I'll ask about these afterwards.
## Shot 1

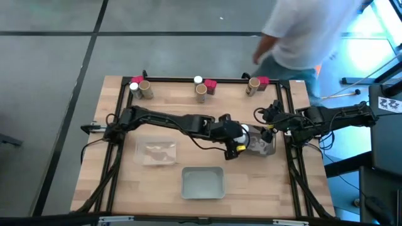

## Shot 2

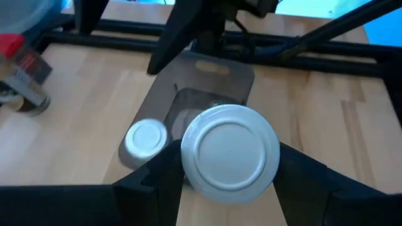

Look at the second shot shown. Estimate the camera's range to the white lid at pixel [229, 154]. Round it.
9 cm
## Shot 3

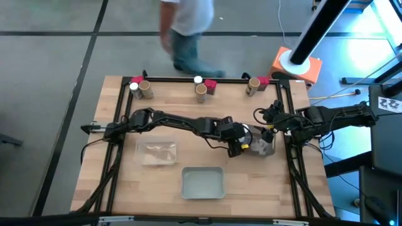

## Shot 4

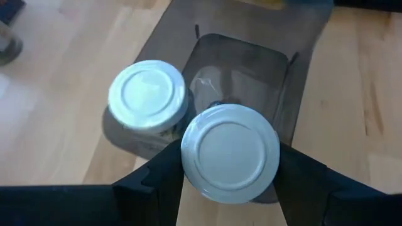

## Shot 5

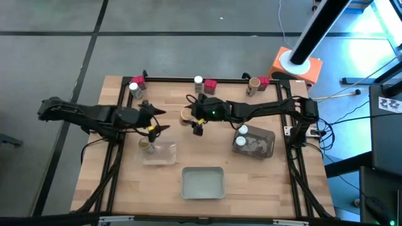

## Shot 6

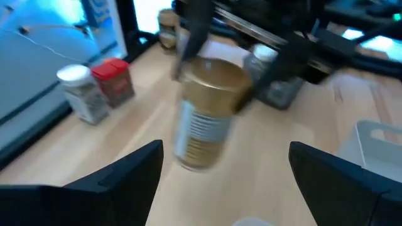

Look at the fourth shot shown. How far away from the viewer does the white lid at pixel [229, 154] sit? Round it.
9 cm
